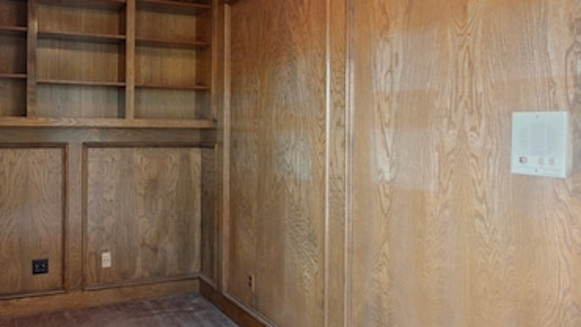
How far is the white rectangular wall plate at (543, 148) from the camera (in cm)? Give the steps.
Opposite edges: (540, 111), (540, 177)
Actual size ≈ 19.8 cm
Size in the image = 177 − 111 = 66 px
Focal length ≈ 530 px
Distance from the camera = focal length × actual size ÷ size in the image = 530 × 19.8 ÷ 66 = 159.0 cm
